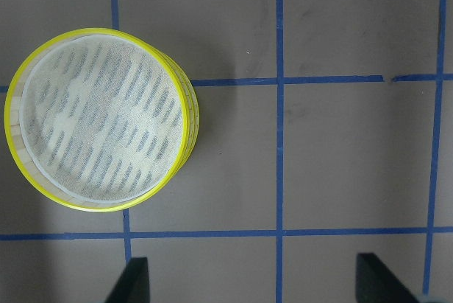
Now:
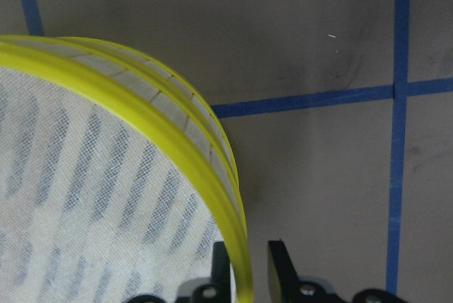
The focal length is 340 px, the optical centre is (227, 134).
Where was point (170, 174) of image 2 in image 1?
[165, 88]
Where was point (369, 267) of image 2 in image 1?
[267, 176]
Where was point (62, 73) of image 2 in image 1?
[139, 42]
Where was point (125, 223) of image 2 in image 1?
[146, 107]
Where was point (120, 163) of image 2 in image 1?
[147, 82]
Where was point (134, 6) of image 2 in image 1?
[160, 32]
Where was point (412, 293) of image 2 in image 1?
[291, 195]
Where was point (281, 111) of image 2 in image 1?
[223, 86]
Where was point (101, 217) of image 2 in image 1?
[137, 103]
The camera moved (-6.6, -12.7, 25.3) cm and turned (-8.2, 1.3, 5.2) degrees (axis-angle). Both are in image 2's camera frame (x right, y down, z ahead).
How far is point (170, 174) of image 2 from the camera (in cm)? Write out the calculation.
In image 1: (165, 88)
Lens distortion: small
With the camera's turn undone = (165, 88) rotated by (8.2, -1.3, -5.2) degrees = (149, 43)
Disparity in y = 43 - 174 = -131 px
Pixels from centre = 43 - 134 = -91 px
Depth = (focal length * move down - pixels from centre * move ahead) / disparity = (340 * (-12.7) - (-91) * 25.3) / (-131) = (-4318 - (-2302.3)) / (-131) = -2015.7 / (-131) = 15.4 cm
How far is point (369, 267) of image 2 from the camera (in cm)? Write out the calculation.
In image 1: (267, 176)
Lens distortion: small
With the camera's turn undone = (267, 176) rotated by (8.2, -1.3, -5.2) degrees = (260, 124)
Disparity in y = 124 - 267 = -143 px
Pixels from centre = 124 - 134 = -10 px
Depth = (focal length * move down - pixels from centre * move ahead) / disparity = (340 * (-12.7) - (-10) * 25.3) / (-143) = (-4318 - (-253)) / (-143) = -4065 / (-143) = 28.4 cm
